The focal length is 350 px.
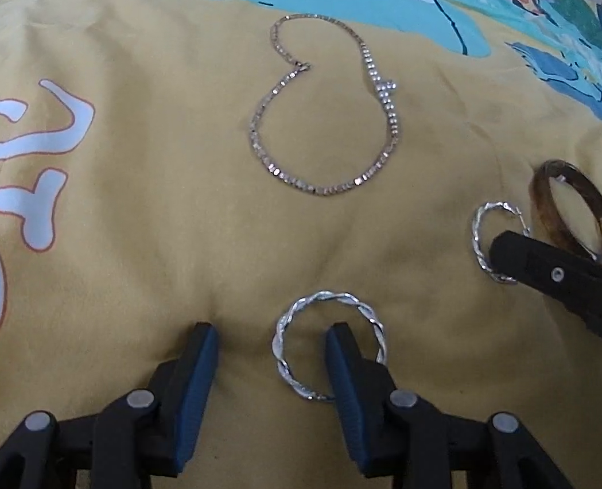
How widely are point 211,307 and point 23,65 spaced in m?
0.208

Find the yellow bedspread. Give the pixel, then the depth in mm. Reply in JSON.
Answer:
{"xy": [106, 256], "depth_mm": 102}

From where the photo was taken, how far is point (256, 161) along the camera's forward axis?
13.7 centimetres

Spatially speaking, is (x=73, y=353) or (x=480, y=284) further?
(x=480, y=284)

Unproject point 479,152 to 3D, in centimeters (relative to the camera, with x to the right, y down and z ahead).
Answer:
(9.4, -4.7, 16.3)

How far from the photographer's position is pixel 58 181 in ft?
0.373

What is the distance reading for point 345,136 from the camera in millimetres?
152

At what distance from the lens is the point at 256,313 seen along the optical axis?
0.104 metres

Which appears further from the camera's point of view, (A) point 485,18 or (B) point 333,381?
(A) point 485,18

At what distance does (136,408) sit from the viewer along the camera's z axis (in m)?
0.068

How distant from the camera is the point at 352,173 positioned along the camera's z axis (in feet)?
0.464

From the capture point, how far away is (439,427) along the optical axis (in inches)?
2.65

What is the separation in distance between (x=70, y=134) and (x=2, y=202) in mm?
45

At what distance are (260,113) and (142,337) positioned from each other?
11.0 centimetres

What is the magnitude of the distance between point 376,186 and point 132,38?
183mm

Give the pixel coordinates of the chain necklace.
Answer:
(324,107)

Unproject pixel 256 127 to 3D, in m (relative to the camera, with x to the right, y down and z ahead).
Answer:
(-0.019, -0.051, 0.148)

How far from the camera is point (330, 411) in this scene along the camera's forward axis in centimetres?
9.6

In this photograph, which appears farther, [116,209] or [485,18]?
[485,18]
